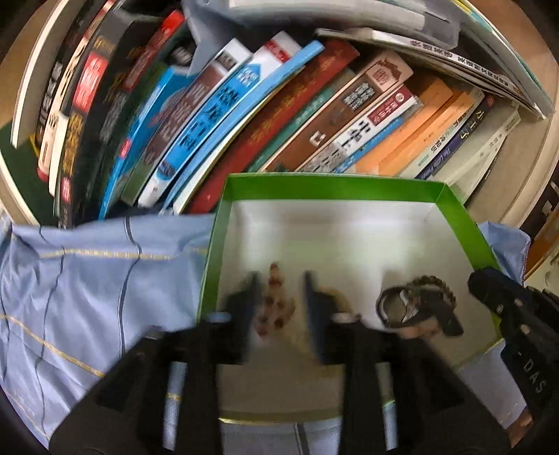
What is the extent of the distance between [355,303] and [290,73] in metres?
0.210

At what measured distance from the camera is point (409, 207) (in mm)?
244

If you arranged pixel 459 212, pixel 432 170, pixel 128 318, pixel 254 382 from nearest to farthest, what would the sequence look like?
pixel 254 382 → pixel 128 318 → pixel 459 212 → pixel 432 170

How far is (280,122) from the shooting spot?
17.3cm

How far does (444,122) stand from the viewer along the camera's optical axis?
166 mm

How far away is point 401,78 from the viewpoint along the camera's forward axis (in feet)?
0.435

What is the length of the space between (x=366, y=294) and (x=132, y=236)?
0.269 meters

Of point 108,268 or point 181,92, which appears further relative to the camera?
point 108,268

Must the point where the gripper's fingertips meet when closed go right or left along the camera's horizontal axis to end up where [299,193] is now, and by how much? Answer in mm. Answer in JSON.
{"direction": "right", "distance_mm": 21}

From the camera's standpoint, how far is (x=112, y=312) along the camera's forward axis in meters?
0.165

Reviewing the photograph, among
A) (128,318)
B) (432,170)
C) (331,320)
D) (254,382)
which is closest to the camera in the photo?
(331,320)

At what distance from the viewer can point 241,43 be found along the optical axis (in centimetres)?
12.6

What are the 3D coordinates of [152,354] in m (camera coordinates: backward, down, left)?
(-0.057, 0.048, 0.046)

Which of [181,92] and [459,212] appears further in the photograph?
[459,212]

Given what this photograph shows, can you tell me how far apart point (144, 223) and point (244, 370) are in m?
0.188

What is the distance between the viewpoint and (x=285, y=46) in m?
0.128

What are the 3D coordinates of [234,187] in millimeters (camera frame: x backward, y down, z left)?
(-216, -36, 46)

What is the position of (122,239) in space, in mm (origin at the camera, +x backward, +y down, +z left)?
(-209, 21, 191)

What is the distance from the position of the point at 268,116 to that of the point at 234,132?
0.032m

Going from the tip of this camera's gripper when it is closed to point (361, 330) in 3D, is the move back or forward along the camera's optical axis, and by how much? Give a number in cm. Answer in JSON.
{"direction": "back", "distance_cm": 6.1}

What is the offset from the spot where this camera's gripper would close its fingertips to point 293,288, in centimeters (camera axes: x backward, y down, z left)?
(-7.3, 3.0, -1.4)

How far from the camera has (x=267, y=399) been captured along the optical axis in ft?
0.424

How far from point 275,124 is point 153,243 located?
0.185 m

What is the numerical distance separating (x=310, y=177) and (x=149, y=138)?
0.552 feet

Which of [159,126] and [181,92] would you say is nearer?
[181,92]

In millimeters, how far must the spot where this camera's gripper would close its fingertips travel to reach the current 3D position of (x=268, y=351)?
81

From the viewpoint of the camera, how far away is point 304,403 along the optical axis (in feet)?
0.416
